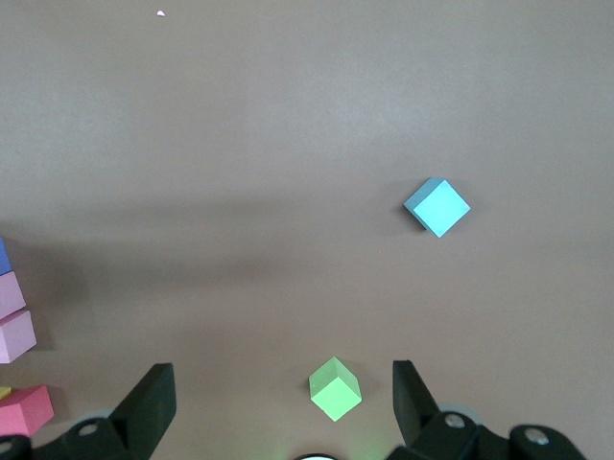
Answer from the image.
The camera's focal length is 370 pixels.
the light blue block located at (436, 205) range from camera ... 0.52 m
object width the green cube located at (333, 385) ... 0.08 m
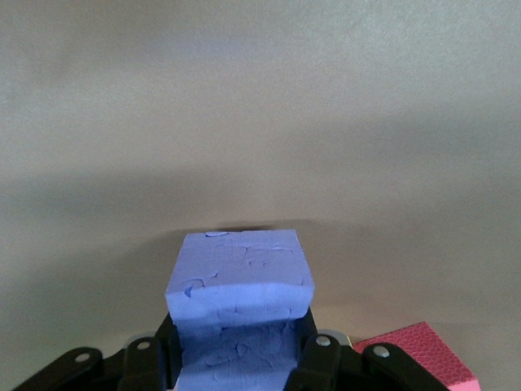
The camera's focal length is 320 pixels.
the purple block located at (234, 278) range from camera ... 0.14 m
object width the purple block located at (234, 278) ... 0.06 m
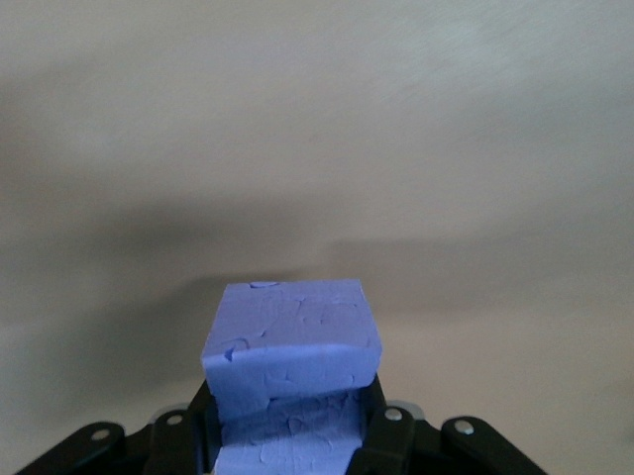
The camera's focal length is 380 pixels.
the purple block located at (284, 338) range from camera ... 0.13 m
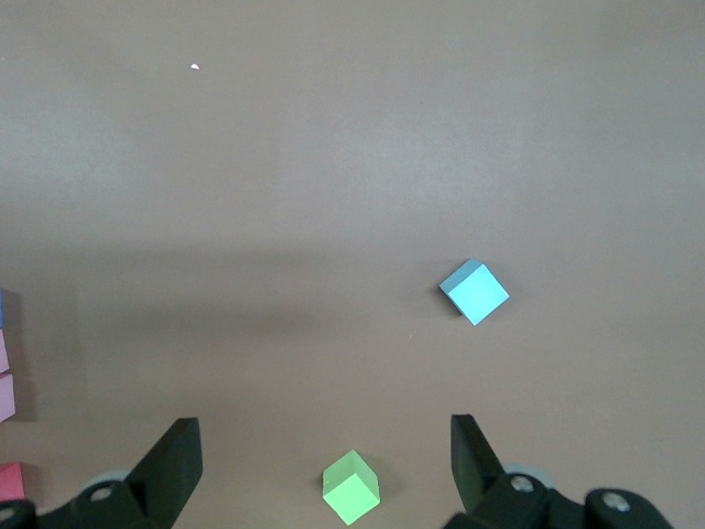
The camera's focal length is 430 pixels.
the pink block located at (3, 349) range from camera ... 0.61 m
